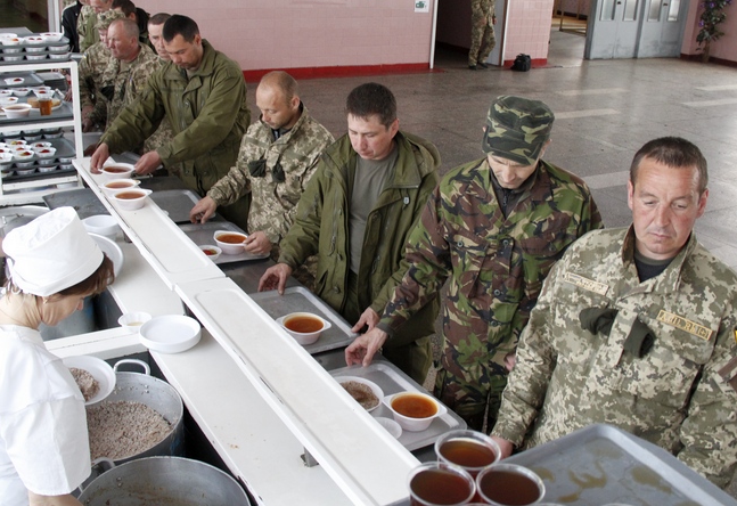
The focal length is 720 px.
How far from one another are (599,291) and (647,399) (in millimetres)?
333

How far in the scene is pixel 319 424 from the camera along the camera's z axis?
2047 millimetres

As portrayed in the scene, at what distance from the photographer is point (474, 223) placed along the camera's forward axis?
9.04 ft

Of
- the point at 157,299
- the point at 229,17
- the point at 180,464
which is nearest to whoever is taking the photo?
the point at 180,464

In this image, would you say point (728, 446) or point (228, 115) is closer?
point (728, 446)

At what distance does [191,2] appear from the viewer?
37.2 ft

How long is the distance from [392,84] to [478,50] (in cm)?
292

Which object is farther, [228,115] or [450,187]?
[228,115]

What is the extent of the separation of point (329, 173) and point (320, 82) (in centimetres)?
974

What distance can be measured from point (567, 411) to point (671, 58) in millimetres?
18406

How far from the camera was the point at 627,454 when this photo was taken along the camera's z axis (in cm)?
133

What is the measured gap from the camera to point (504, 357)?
289 cm

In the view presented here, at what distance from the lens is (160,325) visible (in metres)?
2.98

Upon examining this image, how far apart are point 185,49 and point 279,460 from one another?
3.10 metres

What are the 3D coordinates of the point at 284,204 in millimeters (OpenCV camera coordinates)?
(-465, -267, 3974)

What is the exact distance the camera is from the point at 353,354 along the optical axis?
9.23ft

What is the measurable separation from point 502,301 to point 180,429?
1.28 metres

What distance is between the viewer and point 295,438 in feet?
7.93

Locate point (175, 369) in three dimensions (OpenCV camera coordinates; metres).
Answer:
(-0.73, 0.44, 2.74)

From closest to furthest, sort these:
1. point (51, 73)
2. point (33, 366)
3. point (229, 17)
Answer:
1. point (33, 366)
2. point (51, 73)
3. point (229, 17)

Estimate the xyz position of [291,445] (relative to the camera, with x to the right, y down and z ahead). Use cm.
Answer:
(-25, 63, 238)

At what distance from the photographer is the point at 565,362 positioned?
7.46 feet

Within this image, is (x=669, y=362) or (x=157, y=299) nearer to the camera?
(x=669, y=362)
